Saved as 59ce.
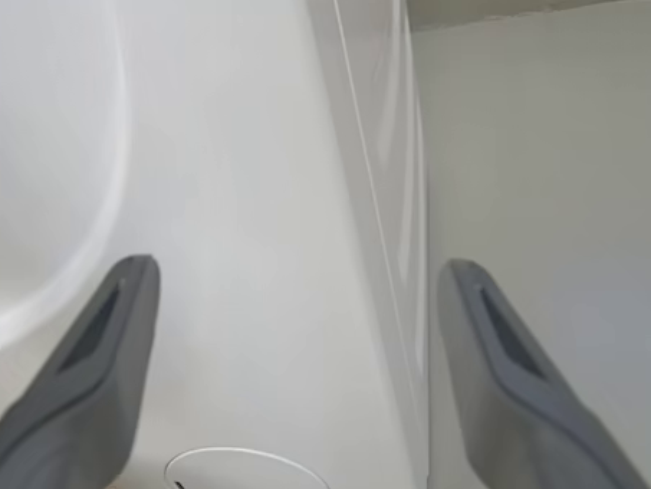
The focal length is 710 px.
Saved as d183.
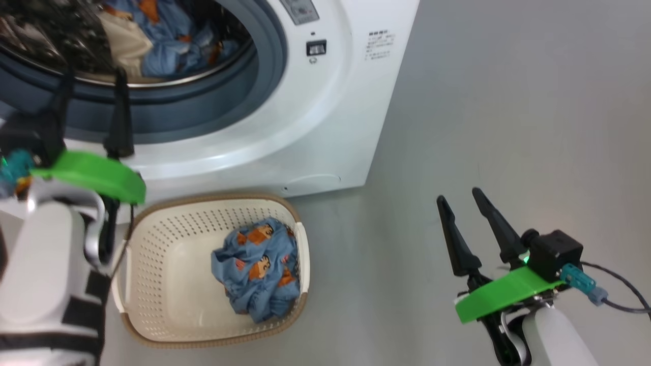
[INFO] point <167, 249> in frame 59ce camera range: 31.6cm
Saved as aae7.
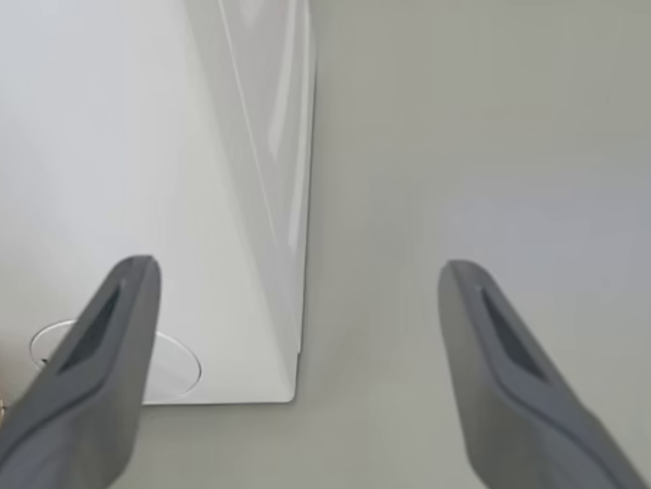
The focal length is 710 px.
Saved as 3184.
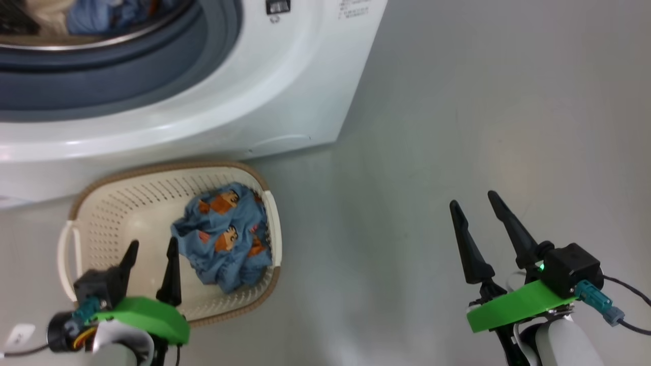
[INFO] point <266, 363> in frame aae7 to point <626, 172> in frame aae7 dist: 36.0cm
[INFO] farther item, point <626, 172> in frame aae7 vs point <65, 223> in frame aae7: Point <626, 172> in frame aae7
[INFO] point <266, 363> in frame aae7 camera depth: 44.9cm
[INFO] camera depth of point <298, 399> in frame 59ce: 39.0cm
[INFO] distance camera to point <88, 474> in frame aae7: 7.5cm
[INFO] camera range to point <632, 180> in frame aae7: 60.3cm
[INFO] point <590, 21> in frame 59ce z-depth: 91.9cm
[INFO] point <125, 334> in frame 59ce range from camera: 8.3cm
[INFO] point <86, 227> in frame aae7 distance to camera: 34.8cm
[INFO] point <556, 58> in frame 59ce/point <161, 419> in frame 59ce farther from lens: Point <556, 58> in frame 59ce
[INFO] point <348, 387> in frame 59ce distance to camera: 37.8cm
